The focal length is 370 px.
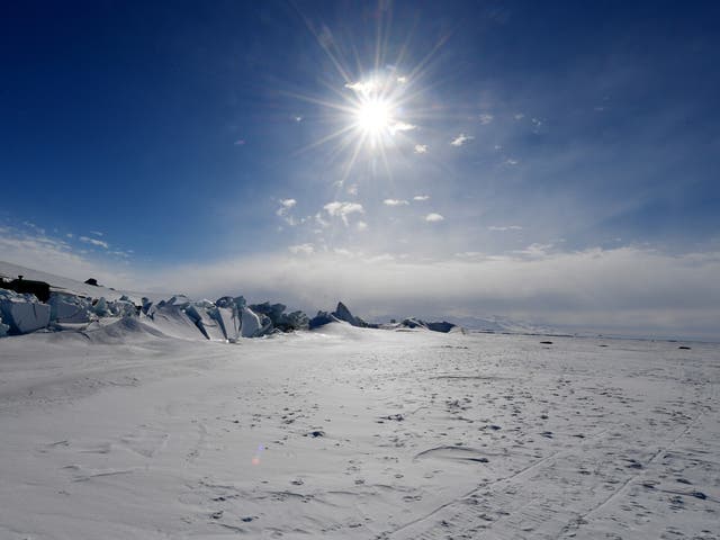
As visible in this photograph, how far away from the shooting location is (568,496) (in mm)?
4324

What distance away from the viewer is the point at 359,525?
3699 millimetres

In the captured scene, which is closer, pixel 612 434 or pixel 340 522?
pixel 340 522

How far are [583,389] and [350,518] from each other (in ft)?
33.5

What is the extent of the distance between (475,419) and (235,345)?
55.5 ft

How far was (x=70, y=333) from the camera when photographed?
55.6ft

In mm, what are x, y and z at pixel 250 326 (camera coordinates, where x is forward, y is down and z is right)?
(29531, 4544, -8772)

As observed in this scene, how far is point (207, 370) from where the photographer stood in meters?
13.7

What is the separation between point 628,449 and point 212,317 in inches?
1007

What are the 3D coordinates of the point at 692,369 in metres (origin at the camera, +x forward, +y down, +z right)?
(18.89, 5.09, 17.01)

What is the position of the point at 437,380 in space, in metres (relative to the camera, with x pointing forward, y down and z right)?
(12.61, 3.78, 2.63)

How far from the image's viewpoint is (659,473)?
16.5 feet

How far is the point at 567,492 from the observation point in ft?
14.6

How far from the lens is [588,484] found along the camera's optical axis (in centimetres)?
466

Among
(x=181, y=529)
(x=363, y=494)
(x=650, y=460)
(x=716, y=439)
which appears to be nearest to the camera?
(x=181, y=529)

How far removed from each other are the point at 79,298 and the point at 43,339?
7192 mm

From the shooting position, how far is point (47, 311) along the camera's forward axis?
1806 centimetres

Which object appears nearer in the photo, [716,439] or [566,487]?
[566,487]

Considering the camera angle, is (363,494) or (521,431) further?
(521,431)

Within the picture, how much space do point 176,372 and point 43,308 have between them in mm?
10457

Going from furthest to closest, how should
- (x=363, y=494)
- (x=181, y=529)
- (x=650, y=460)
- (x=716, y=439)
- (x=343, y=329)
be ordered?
(x=343, y=329) > (x=716, y=439) > (x=650, y=460) > (x=363, y=494) > (x=181, y=529)

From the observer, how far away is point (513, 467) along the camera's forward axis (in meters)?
5.20

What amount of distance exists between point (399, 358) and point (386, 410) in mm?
12617
